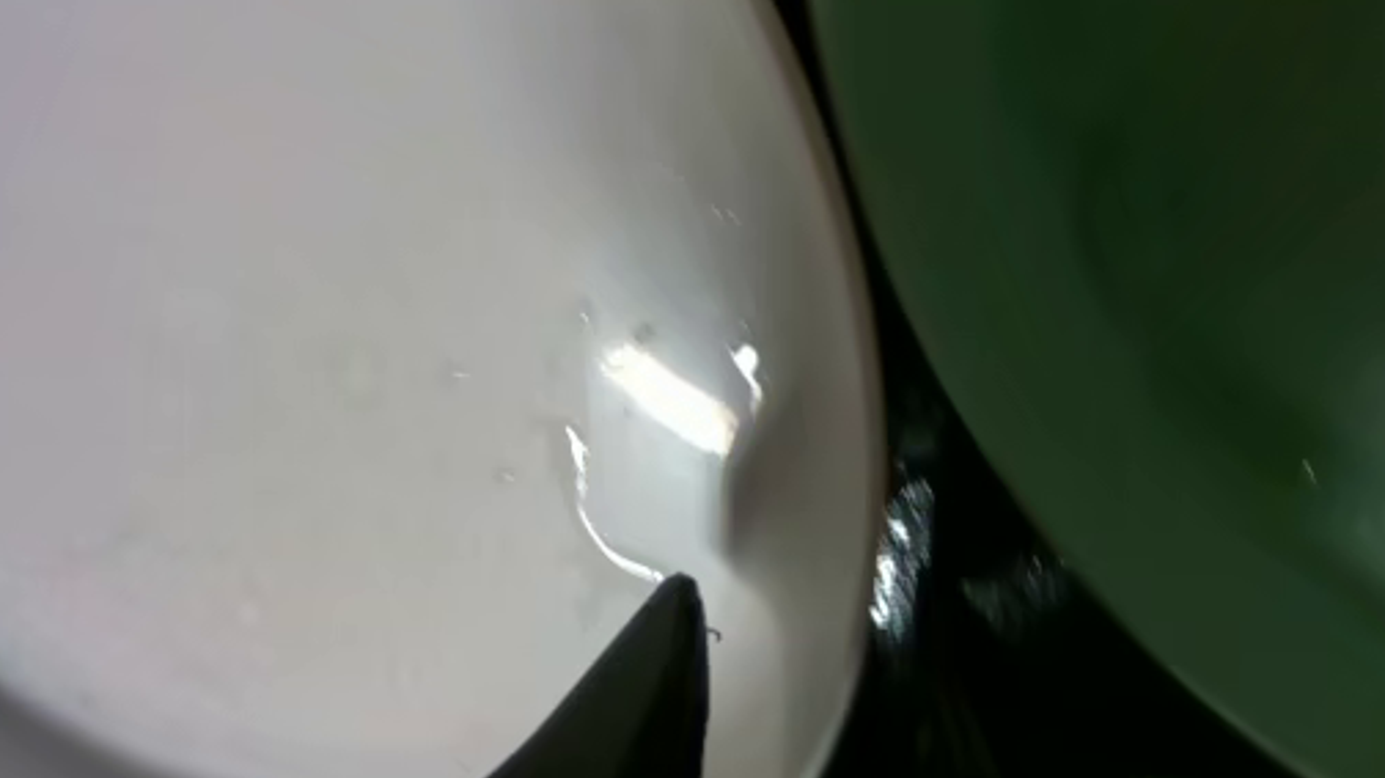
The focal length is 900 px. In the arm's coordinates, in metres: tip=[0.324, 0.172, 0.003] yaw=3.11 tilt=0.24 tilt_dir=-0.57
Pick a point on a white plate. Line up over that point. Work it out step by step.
White plate: at (399, 350)
Spot straight below the gripper: (798, 621)
Gap right in the image ~ -0.048 m
Gap up in the image ~ 0.027 m
Image right, in the arm's axes = (cos(yaw), sin(yaw)) = (cos(3.11), sin(3.11)) = (-1.000, 0.032)
Image up, in the arm's axes = (-sin(yaw), cos(yaw)) = (-0.032, -1.000)
Move = gap right * image right + gap up * image up = -0.048 * (-1.000, 0.032) + 0.027 * (-0.032, -1.000) = (0.047, -0.029) m
Target = tip + move = (0.324, 0.172) + (0.047, -0.029) = (0.371, 0.143) m
Distance to move = sqrt(0.047**2 + (-0.029)**2) = 0.055 m
Already lined up (within 0.02 m)? 0.055 >= 0.02, so no
